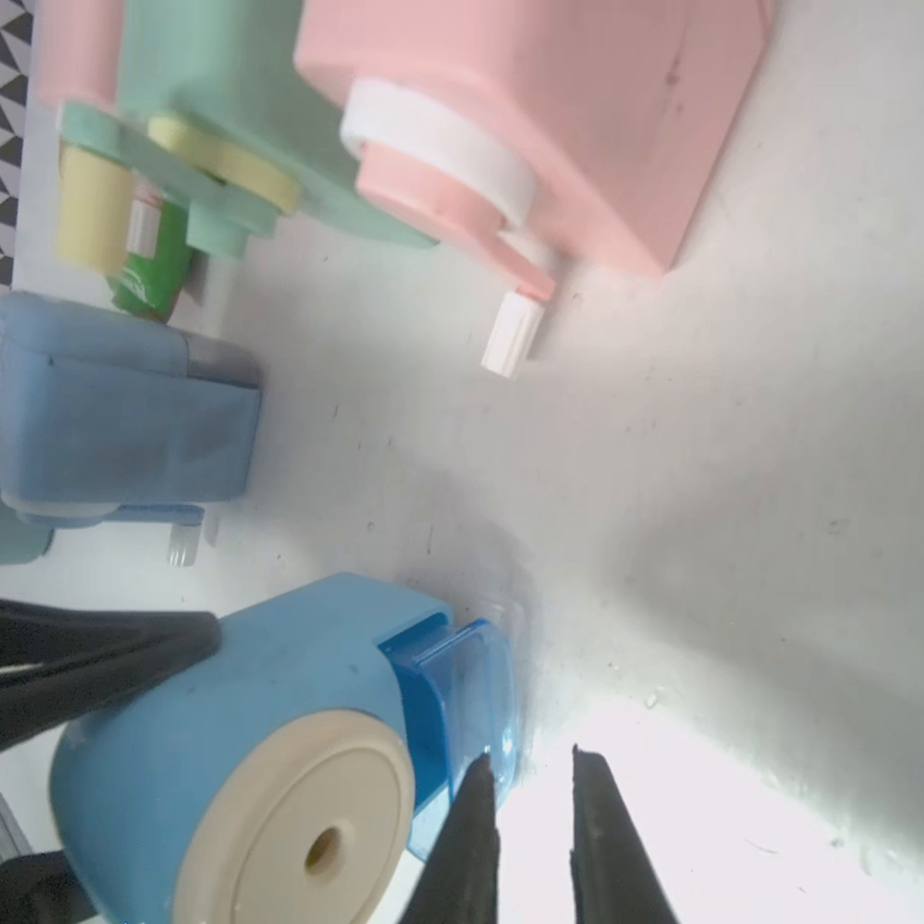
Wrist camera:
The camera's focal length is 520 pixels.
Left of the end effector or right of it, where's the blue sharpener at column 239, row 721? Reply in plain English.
Left, that's it.
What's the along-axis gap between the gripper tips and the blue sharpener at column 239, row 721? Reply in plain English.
Approx. 14 millimetres.
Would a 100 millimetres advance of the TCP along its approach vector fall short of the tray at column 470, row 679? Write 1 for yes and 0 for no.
0
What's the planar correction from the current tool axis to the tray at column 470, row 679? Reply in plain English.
Go 9 millimetres left and 21 millimetres down.
